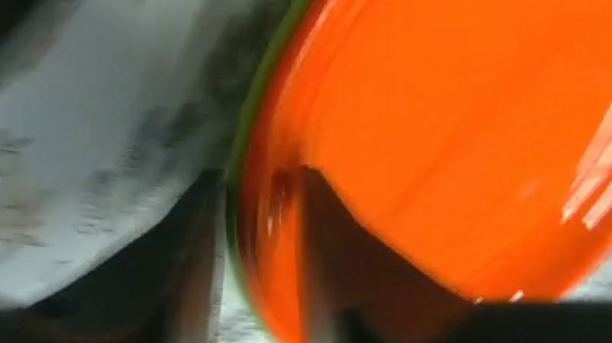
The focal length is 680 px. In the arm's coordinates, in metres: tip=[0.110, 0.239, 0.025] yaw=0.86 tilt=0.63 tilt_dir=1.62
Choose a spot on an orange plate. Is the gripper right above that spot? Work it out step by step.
Orange plate: pixel (494, 81)
Spot straight below the gripper: (258, 176)
Offset right in the image ≈ 0.067 m
Offset up in the image ≈ 0.009 m
Image right, in the arm's axes = (cos(yaw), sin(yaw)) = (cos(0.86), sin(0.86)) = (0.652, 0.758)
Image up, in the arm's axes = (-sin(yaw), cos(yaw)) = (-0.758, 0.652)
Move = offset right × image right + offset up × image up = 0.067 × (0.652, 0.758) + 0.009 × (-0.758, 0.652) = (0.037, 0.057) m
New position = tip + move = (0.110, 0.239) + (0.037, 0.057) = (0.147, 0.296) m
Length of the move = √(0.037² + 0.057²) = 0.068 m
Lined up (within 0.02 m)? 0.068 ≥ 0.02, so no
